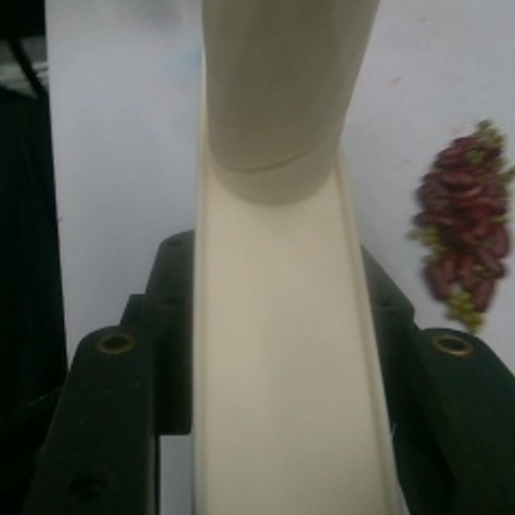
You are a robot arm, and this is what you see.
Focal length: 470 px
(1) With x set to the brush at (280, 355)'s center column, would img[:, x:] contain the beans at (464, 226)'s center?
1) yes
2) no
Solution: 1
(2) If the beans at (464, 226) and the brush at (280, 355) were towed in a line straight toward the camera, would the beans at (464, 226) be in front?
1) yes
2) no
Solution: 2
(3) If the photo were rotated 180 degrees, would the brush at (280, 355) be to the right or left of the beans at (464, 226)?
1) right
2) left
Solution: 1
(4) If the beans at (464, 226) gets picked up only if it is not farther from the camera than the brush at (280, 355), does the beans at (464, 226) get picked up?
1) yes
2) no
Solution: 2
(5) If you swept your eyes down from the top edge of the picture, which of the beans at (464, 226) or the brush at (280, 355) would you come to first?
1) the brush
2) the beans
Solution: 2
(6) In a top-to-bottom list of what's in the photo, would the brush at (280, 355) be placed after the beans at (464, 226)?
1) no
2) yes
Solution: 2
